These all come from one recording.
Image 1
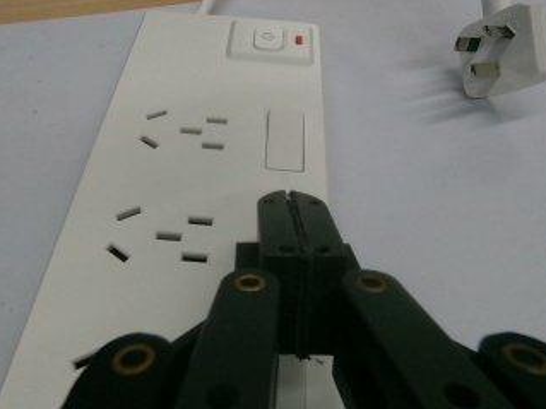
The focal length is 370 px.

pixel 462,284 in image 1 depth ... 5.7 inches
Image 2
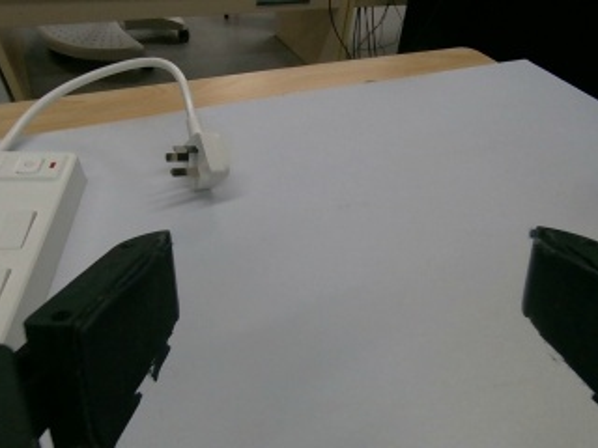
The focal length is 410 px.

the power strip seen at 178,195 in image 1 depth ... 4.9 inches
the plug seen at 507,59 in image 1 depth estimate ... 6.9 inches
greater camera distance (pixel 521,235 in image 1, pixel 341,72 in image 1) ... Pixel 341,72 in image 1
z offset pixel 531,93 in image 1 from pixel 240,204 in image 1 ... 3.3 inches
